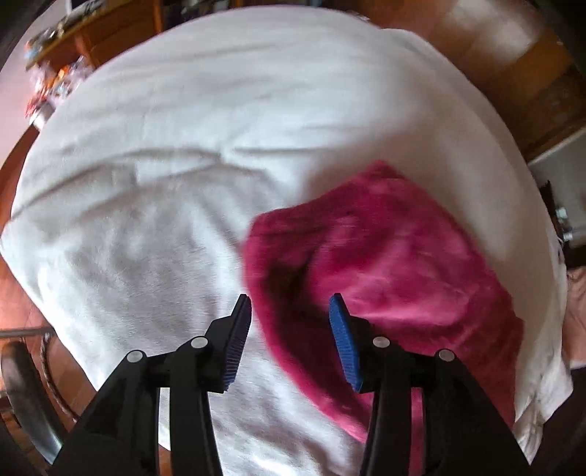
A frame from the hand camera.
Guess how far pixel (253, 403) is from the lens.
0.194 m

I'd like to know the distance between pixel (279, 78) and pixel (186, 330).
0.340 m

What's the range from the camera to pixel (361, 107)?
0.259 m

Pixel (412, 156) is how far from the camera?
0.253 m

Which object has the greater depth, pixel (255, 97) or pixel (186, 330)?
Pixel (255, 97)

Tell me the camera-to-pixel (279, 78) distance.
0.263 m

